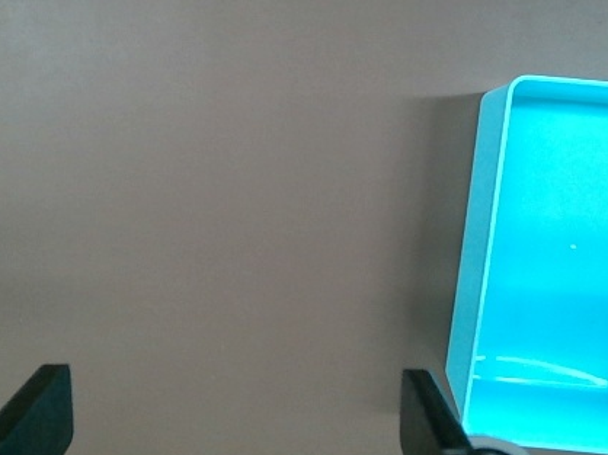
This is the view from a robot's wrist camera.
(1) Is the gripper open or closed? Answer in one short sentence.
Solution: The gripper is open.
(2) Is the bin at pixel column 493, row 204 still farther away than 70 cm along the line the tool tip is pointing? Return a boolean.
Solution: False
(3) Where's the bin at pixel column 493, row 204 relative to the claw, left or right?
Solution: right
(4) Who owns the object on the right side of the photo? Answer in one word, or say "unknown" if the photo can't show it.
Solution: Unknown
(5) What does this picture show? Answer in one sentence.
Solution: An empty bright blue plastic container, partly cut off by the right edge, sits on a plain grey-brown surface, with two dark gripper fingers at the bottom of the view.
